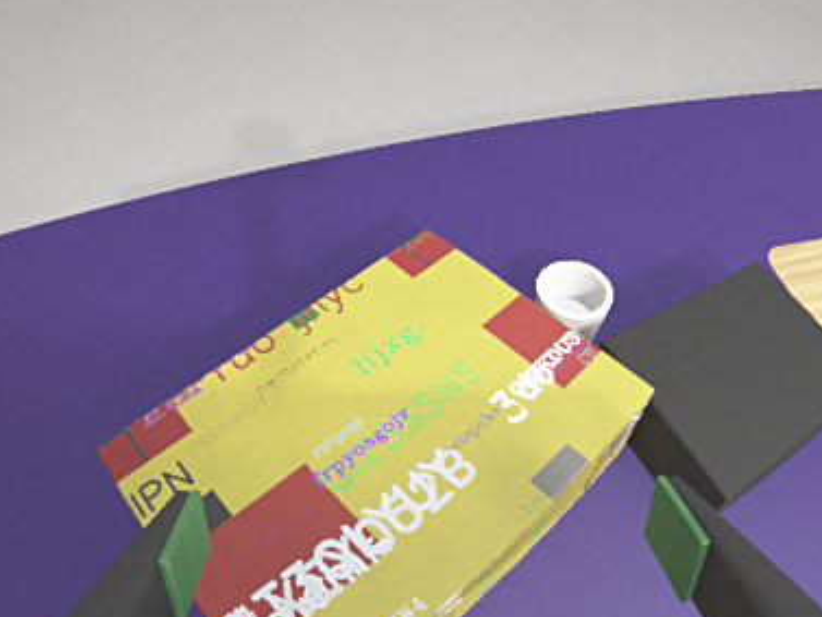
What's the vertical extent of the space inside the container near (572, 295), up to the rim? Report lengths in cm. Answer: 1.9
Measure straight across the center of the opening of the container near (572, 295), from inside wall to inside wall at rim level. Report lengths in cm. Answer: 2.6
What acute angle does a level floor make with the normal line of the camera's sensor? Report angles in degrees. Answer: 49
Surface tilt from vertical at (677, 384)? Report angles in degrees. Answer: 90
